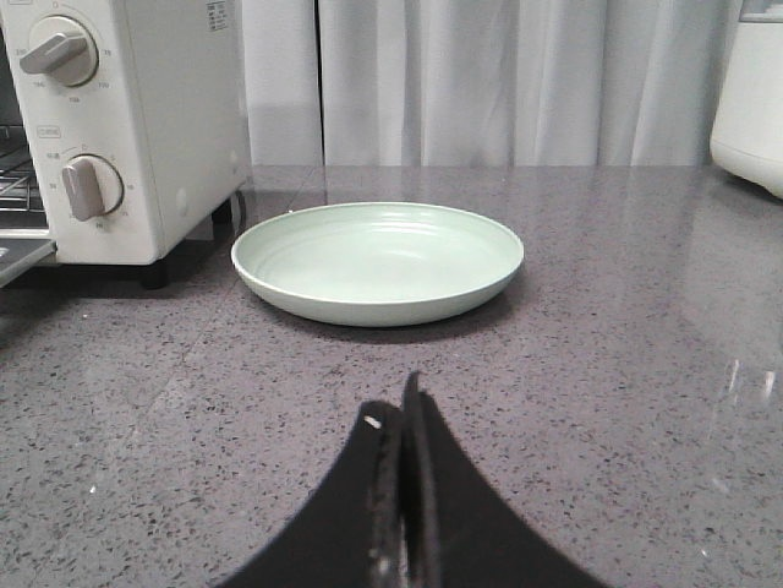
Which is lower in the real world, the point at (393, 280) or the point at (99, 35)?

The point at (393, 280).

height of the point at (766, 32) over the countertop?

15.5 cm.

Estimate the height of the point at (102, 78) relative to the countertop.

13.8 cm.

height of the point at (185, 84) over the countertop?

12.7 cm.

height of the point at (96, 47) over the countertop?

15.4 cm.

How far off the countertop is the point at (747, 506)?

0.0 cm.

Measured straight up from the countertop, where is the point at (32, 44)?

15.5 cm.

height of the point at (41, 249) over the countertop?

4.1 cm.

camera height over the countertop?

16.8 cm.

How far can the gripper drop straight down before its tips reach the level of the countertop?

9.3 cm.

